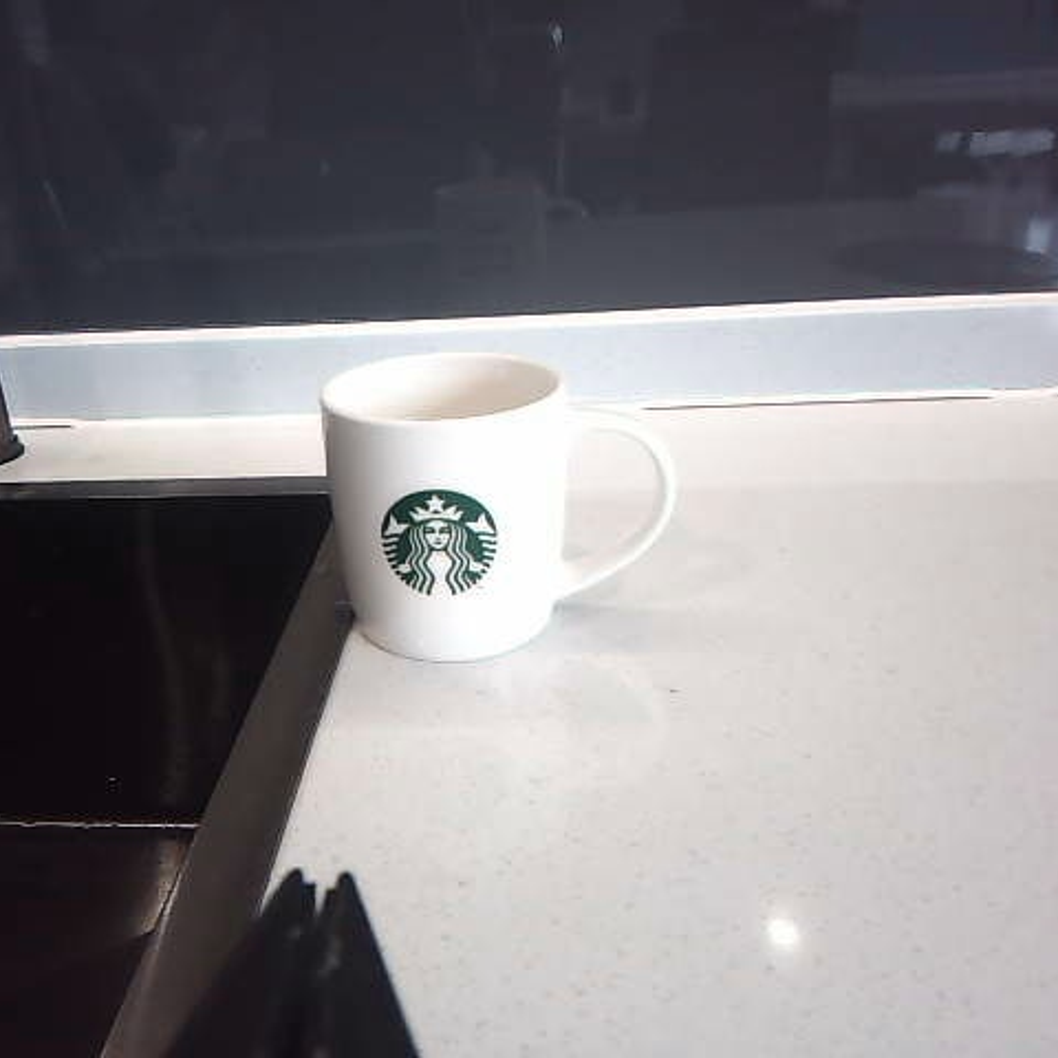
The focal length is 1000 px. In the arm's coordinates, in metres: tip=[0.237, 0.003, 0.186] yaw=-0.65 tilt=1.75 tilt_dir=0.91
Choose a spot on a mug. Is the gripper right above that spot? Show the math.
Mug: at (446, 503)
Going straight down, the gripper lands: below the picture
Error right in the picture ≈ 0.013 m
Error up in the picture ≈ 0.223 m
Picture right, in the arm's axes = (cos(yaw), sin(yaw)) = (cos(-0.65), sin(-0.65)) = (0.796, -0.605)
Picture up, in the arm's axes = (-sin(yaw), cos(yaw)) = (0.605, 0.796)
Move = error right × picture right + error up × picture up = 0.013 × (0.796, -0.605) + 0.223 × (0.605, 0.796) = (0.145, 0.170) m
Goal = tip + move = (0.237, 0.003) + (0.145, 0.170) = (0.382, 0.173) m
Distance to move = √(0.145² + 0.170²) = 0.223 m
Lined up (within 0.02 m)? 0.223 ≥ 0.02, so no
